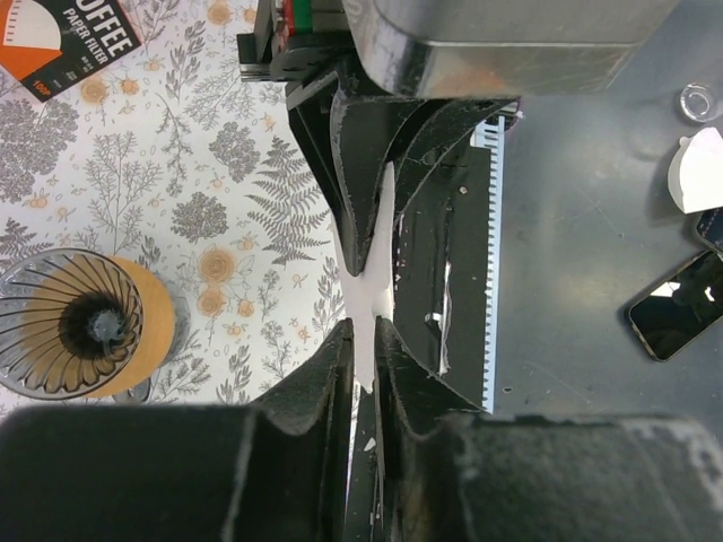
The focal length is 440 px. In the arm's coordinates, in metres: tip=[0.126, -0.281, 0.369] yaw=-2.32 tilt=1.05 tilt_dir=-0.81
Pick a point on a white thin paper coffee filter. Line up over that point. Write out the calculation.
White thin paper coffee filter: pixel (364, 298)
Where the gripper would land: (329, 348)
Offset right in the image ≈ 0.005 m
Offset up in the image ≈ 0.017 m
Image right, in the arm's axes = (cos(yaw), sin(yaw)) = (cos(-2.32), sin(-2.32)) = (-0.681, -0.732)
Image up, in the arm's axes = (-sin(yaw), cos(yaw)) = (0.732, -0.681)
Move = offset right * image right + offset up * image up = 0.005 * (-0.681, -0.732) + 0.017 * (0.732, -0.681) = (0.009, -0.015) m
New position = tip + move = (0.126, -0.281) + (0.009, -0.015) = (0.135, -0.296) m
Length of the move = sqrt(0.009^2 + (-0.015)^2) = 0.017 m
Already lined up (within 0.02 m)? 0.017 < 0.02, so yes
